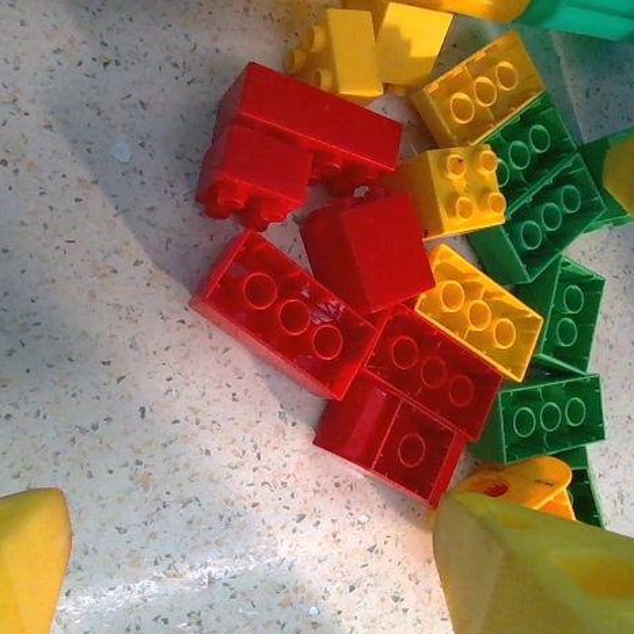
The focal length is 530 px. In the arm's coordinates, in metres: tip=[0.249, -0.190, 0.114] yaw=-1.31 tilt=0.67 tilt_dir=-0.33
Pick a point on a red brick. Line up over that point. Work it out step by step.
Red brick: pixel (283, 312)
Going straight down, the gripper lands at: (136, 439)
Offset right in the image ~ 0.048 m
Offset up in the image ~ 0.045 m
Image right, in the arm's axes = (cos(yaw), sin(yaw)) = (cos(-1.31), sin(-1.31)) = (0.258, -0.966)
Image up, in the arm's axes = (-sin(yaw), cos(yaw)) = (0.966, 0.258)
Move = offset right * image right + offset up * image up = 0.048 * (0.258, -0.966) + 0.045 * (0.966, 0.258) = (0.056, -0.035) m
Goal = tip + move = (0.249, -0.190) + (0.056, -0.035) = (0.305, -0.225) m
Length of the move = sqrt(0.056**2 + (-0.035)**2) = 0.066 m
Already lined up (within 0.02 m)? 0.066 >= 0.02, so no
